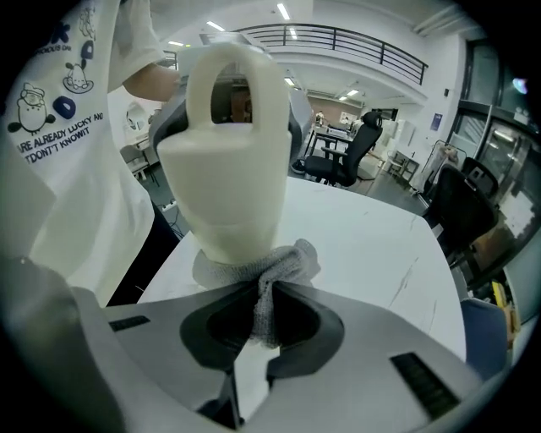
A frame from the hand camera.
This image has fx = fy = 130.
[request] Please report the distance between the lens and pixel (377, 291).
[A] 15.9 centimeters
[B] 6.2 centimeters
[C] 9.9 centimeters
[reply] A
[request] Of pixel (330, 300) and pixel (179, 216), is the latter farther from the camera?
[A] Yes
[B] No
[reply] A
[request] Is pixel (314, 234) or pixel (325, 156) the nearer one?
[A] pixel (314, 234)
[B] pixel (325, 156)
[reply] A
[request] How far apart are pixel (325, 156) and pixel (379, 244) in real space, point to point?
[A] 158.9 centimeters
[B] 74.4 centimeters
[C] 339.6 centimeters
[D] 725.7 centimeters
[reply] A
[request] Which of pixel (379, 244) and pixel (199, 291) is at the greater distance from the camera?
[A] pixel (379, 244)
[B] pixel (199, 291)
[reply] A
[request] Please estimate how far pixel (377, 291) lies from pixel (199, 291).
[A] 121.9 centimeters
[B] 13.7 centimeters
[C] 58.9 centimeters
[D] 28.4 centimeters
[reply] D
